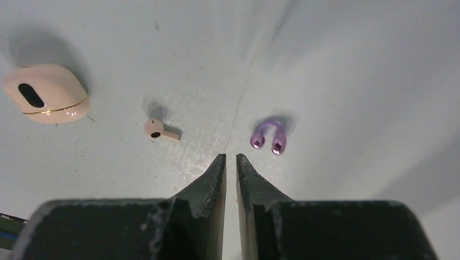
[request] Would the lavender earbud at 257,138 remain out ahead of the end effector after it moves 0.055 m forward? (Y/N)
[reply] N.
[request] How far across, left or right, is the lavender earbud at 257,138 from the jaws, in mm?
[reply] 22 mm right.
